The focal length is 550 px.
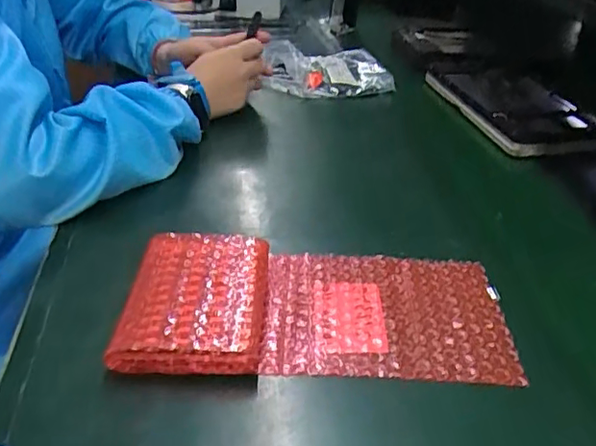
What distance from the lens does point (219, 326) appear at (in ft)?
1.207

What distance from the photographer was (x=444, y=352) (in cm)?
38.6

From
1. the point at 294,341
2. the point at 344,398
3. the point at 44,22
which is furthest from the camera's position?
the point at 44,22

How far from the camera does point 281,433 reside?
330mm

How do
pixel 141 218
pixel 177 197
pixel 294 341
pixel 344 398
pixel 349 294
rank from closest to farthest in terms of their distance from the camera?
pixel 344 398, pixel 294 341, pixel 349 294, pixel 141 218, pixel 177 197

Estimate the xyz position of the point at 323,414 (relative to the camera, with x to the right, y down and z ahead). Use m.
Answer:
(0.016, 0.117, 0.339)

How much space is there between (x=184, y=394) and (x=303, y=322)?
96 millimetres

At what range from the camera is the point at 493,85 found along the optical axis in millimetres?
862

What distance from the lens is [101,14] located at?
2.637ft

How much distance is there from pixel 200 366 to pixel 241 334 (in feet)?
0.108

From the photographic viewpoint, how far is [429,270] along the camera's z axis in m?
0.454

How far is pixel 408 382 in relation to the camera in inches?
14.33

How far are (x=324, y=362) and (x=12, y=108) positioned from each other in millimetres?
338

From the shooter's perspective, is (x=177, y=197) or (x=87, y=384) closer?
(x=87, y=384)

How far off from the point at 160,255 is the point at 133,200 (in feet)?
0.428

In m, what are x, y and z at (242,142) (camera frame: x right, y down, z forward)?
(-0.069, -0.101, 0.694)

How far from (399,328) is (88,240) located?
0.876 feet

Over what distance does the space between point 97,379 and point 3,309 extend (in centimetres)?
37.0

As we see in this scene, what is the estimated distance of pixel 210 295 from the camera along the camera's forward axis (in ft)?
1.289

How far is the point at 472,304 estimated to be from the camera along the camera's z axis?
0.425m

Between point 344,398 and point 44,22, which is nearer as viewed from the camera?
point 344,398

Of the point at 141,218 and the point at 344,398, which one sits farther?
the point at 141,218

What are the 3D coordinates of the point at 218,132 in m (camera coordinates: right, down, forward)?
(-0.098, -0.113, 0.688)
